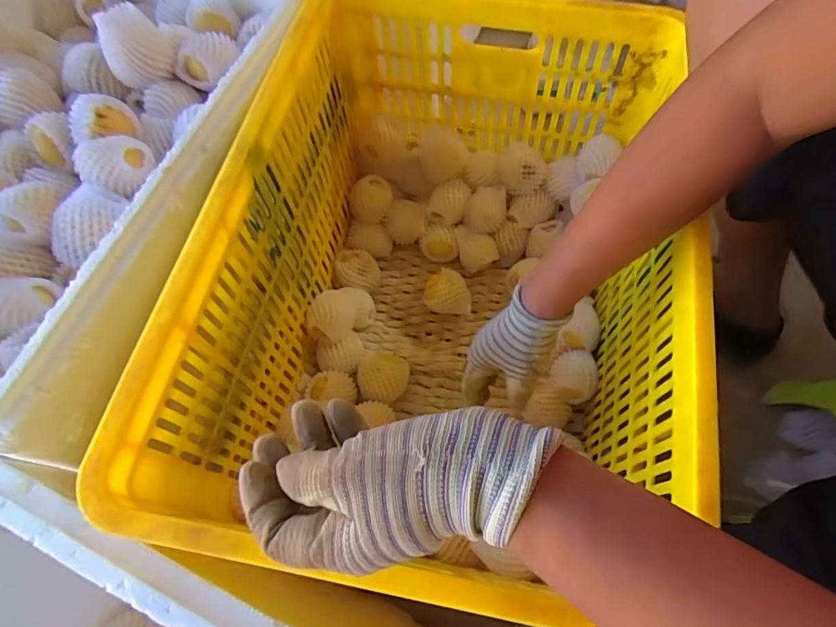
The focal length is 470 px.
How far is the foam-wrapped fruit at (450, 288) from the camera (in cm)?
68.0
